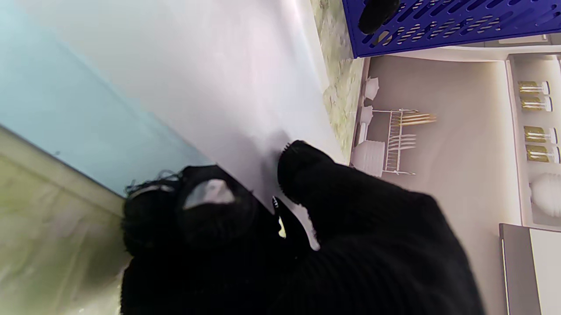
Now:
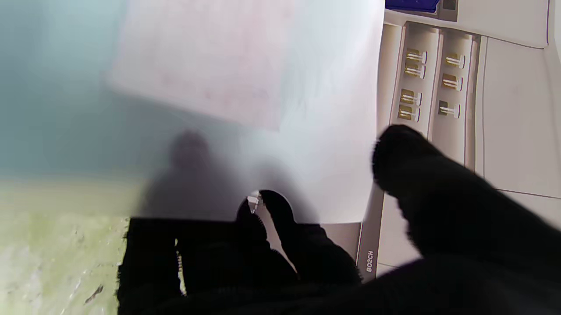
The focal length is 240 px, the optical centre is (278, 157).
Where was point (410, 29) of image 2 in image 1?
[516, 62]
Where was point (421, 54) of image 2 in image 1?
[541, 84]
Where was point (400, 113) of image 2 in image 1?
[533, 154]
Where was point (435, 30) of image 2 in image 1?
[552, 57]
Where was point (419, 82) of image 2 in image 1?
[549, 116]
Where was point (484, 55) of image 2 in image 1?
out of view
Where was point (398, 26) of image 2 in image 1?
[499, 61]
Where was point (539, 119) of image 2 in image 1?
out of view
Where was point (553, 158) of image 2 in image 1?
out of view
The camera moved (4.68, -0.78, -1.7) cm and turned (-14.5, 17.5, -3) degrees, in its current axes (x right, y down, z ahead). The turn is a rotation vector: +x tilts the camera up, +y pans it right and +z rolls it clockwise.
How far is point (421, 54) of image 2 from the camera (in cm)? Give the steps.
Same point in image 1: (541, 84)
Lens distortion: too large to triangulate
Depth ~ 73.0 cm
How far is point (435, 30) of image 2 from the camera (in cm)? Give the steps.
Same point in image 1: (552, 57)
Lens distortion: too large to triangulate
Depth ~ 75.6 cm
